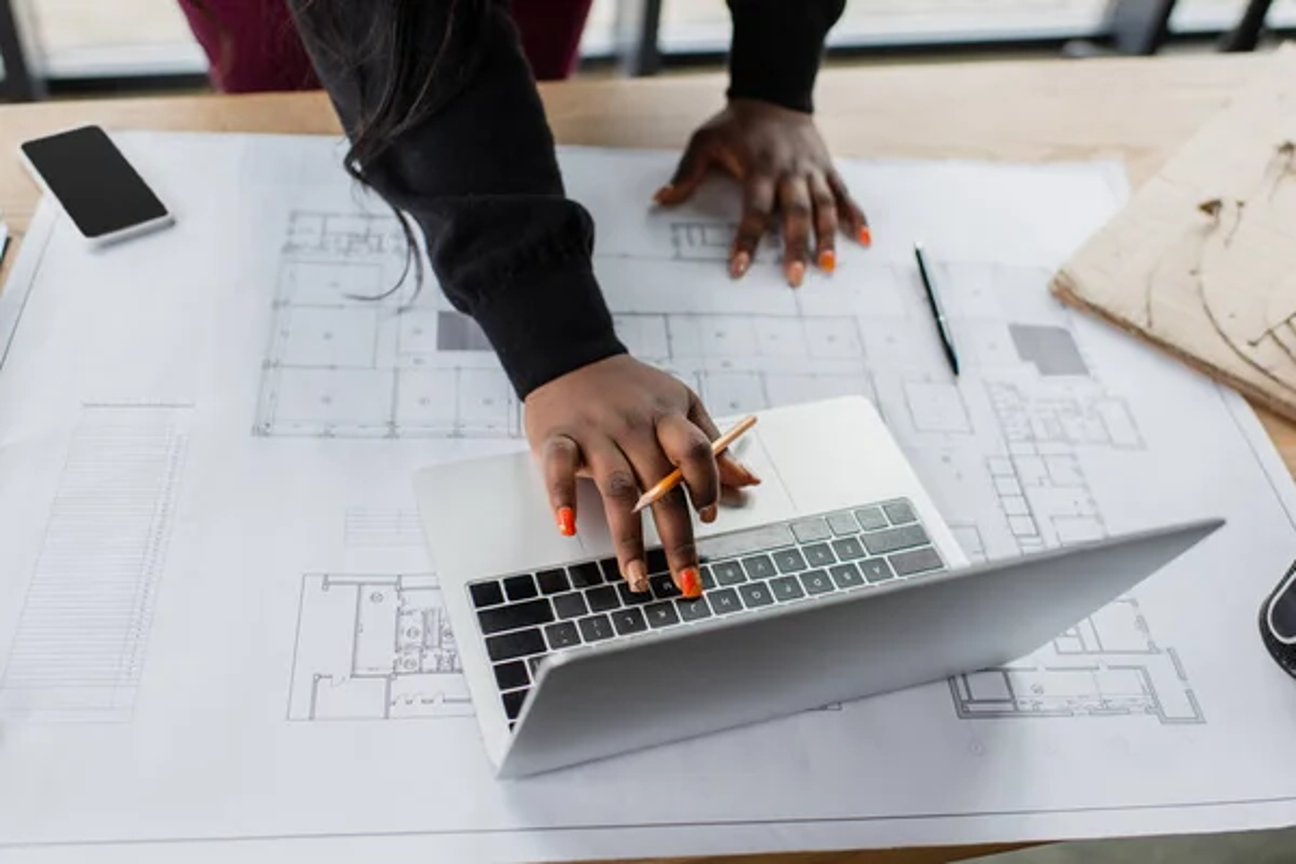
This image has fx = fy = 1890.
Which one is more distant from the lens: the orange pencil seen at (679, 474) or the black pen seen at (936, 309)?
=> It's the black pen.
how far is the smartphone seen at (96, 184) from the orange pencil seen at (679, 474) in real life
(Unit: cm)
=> ~47.3 cm
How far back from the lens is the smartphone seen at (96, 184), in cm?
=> Approximately 130.6 cm.
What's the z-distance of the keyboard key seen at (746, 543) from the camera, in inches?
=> Looks like 45.5 in.
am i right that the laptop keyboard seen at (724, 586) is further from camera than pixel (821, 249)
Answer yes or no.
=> no
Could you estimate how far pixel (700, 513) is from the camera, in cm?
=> Its depth is about 115.8 cm.
